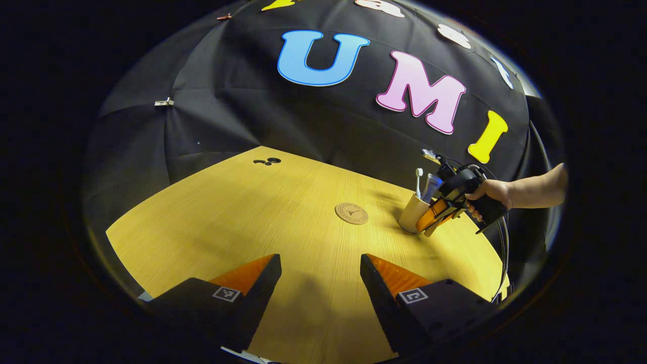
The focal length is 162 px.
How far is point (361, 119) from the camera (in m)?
0.55
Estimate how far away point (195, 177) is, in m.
0.34
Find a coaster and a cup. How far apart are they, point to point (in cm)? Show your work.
Coaster: at (351, 213), depth ≈ 39.6 cm
Cup: at (413, 214), depth ≈ 36.4 cm
Gap across the image ≈ 16.2 cm
Depth gap = 39.6 - 36.4 = 3.2 cm
Total distance = sqrt(gap across the image^2 + depth gap^2) = sqrt(16.2^2 + 3.2^2) = 16.5 cm
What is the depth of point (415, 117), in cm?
49.4
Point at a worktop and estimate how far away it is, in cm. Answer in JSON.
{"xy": [263, 217], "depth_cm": 30.1}
